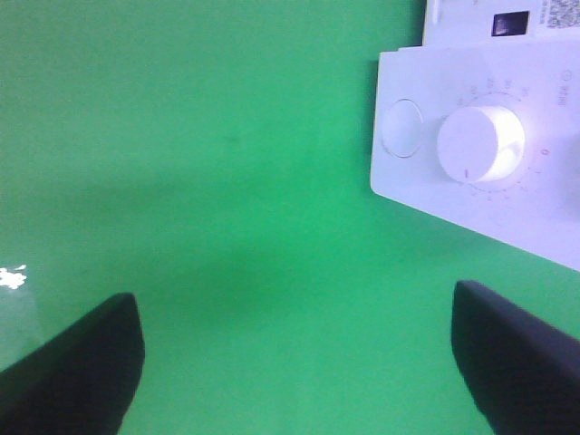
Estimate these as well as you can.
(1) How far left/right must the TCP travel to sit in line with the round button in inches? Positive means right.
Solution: 3
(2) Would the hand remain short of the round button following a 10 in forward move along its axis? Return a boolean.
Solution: False
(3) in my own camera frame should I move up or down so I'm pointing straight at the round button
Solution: up
